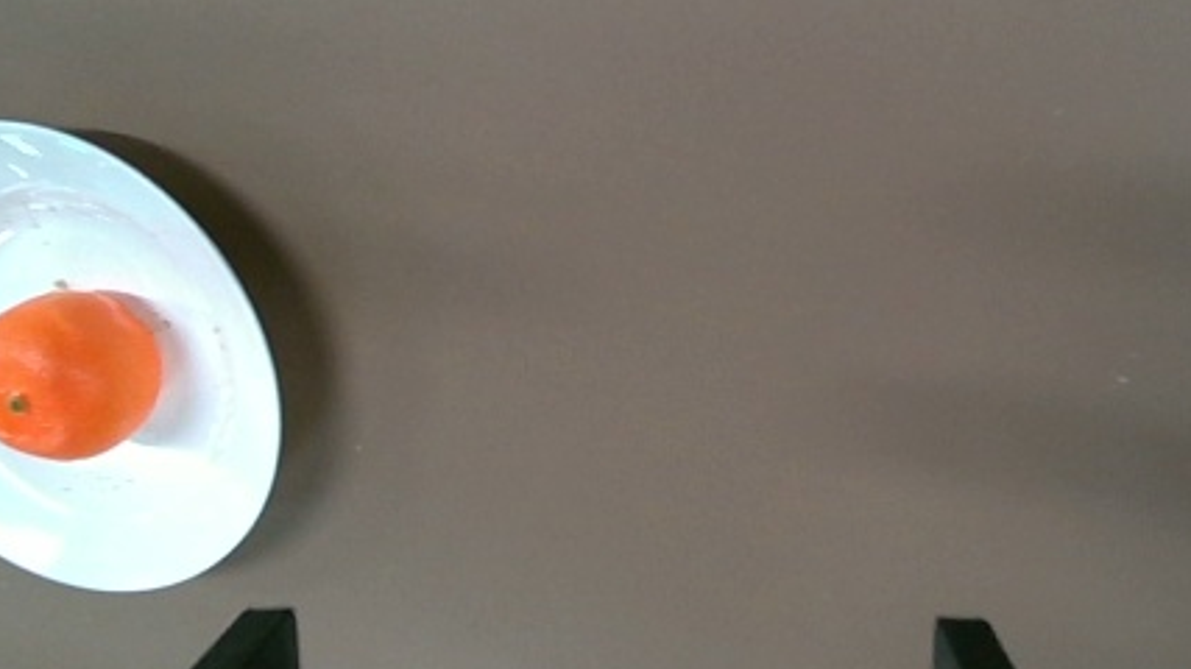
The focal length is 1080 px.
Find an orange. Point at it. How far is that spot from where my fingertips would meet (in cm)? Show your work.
Where the fingertips would meet: at (625, 642), depth ~ 16.4 cm
Orange: at (65, 369), depth ~ 44.6 cm
Forward = object depth - fingertip depth = 44.6 - 16.4 = 28.2 cm
Right of the fingertips ~ -25.2 cm
Down from the fingertips ~ -1.0 cm
Straight-line distance = sqrt(forward**2 + right**2 + down**2) = sqrt(28.2**2 + (-25.2)**2 + (-1.0)**2) = 37.8 cm
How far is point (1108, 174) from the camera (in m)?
0.39
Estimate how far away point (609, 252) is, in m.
0.44
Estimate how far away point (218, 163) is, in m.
0.47
